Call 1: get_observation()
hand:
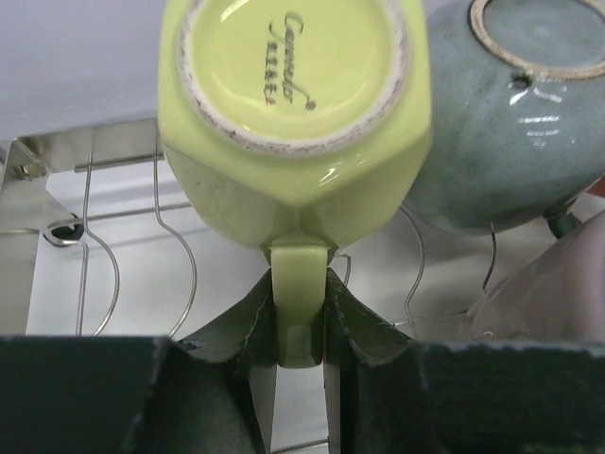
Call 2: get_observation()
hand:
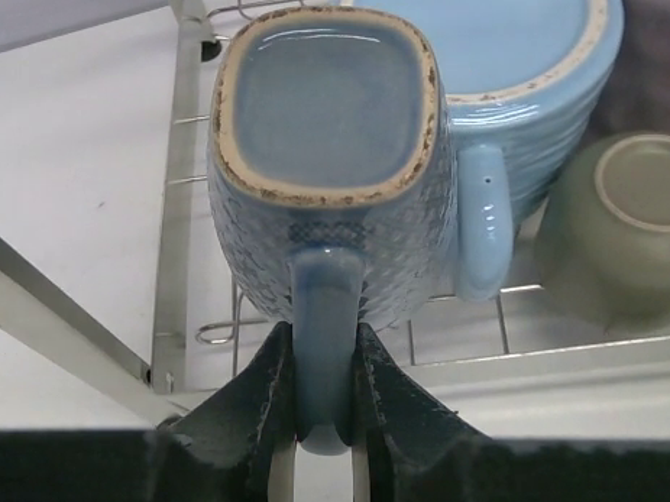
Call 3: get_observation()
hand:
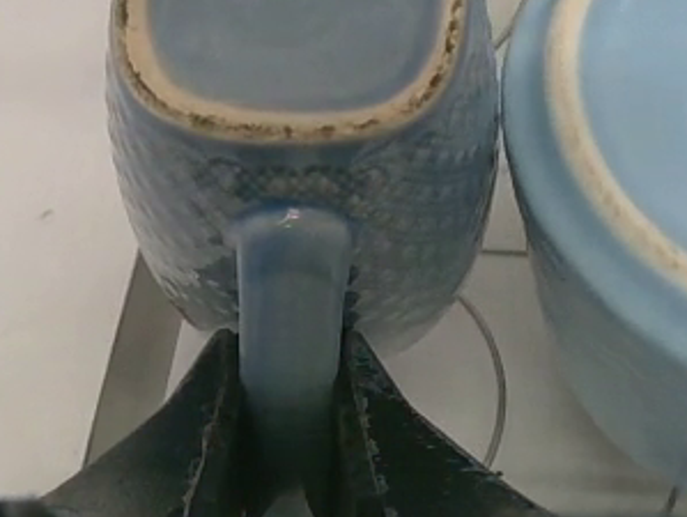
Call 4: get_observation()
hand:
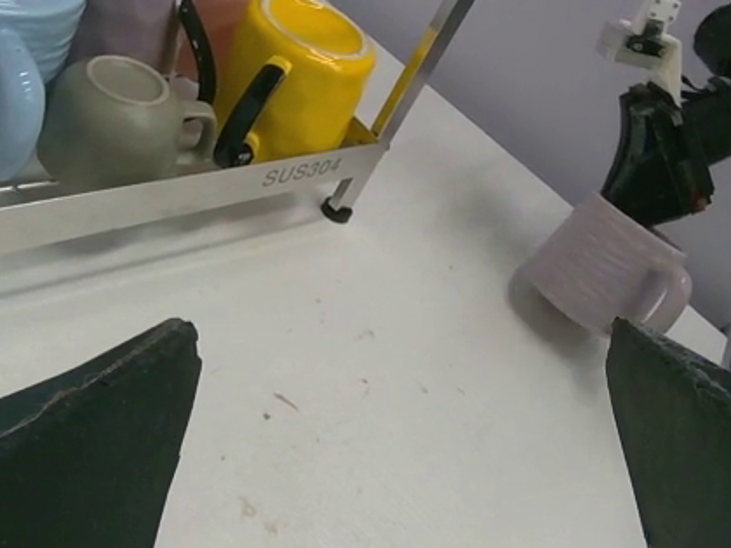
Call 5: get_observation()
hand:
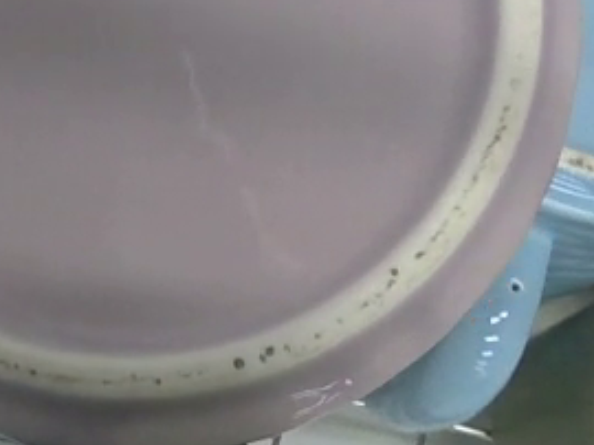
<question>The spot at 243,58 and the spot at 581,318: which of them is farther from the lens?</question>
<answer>The spot at 581,318.</answer>
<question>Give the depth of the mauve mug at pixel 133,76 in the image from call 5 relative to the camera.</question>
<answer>About 9.5 cm.</answer>
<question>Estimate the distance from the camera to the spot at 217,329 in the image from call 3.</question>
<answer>About 13.5 cm.</answer>
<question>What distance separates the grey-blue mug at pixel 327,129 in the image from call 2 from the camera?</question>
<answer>About 10.6 cm.</answer>
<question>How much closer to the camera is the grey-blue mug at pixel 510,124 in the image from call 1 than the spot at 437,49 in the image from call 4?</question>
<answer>31.5 cm.</answer>
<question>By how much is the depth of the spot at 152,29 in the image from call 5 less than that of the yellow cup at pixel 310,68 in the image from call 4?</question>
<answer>28.2 cm.</answer>
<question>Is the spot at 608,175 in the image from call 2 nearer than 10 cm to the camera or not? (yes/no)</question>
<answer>No.</answer>
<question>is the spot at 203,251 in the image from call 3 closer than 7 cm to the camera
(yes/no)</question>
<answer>No.</answer>
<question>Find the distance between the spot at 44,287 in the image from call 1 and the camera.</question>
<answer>About 22.6 cm.</answer>
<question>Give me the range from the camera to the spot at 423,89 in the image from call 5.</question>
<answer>About 9.6 cm.</answer>
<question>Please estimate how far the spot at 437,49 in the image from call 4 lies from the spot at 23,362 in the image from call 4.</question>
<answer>About 29.8 cm.</answer>
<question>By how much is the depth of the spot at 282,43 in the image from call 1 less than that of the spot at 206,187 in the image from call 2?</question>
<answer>24.7 cm.</answer>
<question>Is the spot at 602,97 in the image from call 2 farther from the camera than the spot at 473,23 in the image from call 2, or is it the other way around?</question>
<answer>The spot at 602,97 in the image from call 2.</answer>
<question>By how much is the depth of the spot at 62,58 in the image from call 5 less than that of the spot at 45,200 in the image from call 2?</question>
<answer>26.3 cm.</answer>
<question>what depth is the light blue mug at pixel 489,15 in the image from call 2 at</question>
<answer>About 19.6 cm.</answer>
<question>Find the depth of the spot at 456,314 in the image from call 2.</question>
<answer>About 27.7 cm.</answer>
